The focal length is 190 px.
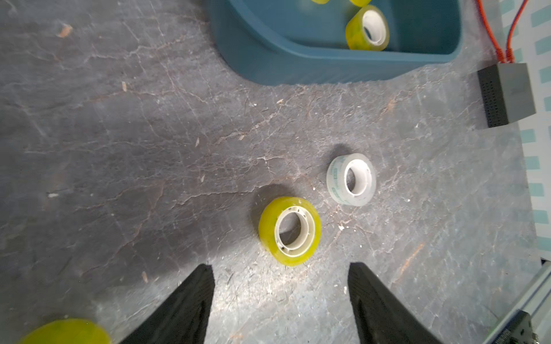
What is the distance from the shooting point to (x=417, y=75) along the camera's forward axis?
0.27m

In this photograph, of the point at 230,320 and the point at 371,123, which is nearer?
the point at 230,320

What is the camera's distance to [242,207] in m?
0.15

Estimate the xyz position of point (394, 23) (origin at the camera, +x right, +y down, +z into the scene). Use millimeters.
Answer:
(142, -162, 232)

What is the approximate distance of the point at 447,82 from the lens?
0.990 ft

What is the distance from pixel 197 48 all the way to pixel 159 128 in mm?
64

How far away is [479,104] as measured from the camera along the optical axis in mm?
345

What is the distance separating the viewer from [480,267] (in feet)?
0.98

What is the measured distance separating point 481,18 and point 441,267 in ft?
1.49

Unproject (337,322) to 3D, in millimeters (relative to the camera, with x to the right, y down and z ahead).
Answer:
(55, 136, 179)

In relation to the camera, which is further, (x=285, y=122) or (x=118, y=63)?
(x=285, y=122)

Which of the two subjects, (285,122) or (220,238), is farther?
(285,122)

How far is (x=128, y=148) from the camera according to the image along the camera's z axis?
0.405 feet

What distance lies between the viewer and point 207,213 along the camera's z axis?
140 millimetres

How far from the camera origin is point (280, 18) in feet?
0.57

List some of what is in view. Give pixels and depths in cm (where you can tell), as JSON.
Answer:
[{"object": "clear tape roll", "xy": [351, 179]}, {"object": "yellow-tinted roll", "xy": [289, 231], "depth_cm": 16.7}]

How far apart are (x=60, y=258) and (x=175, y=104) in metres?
0.11

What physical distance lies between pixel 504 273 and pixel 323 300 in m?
0.39
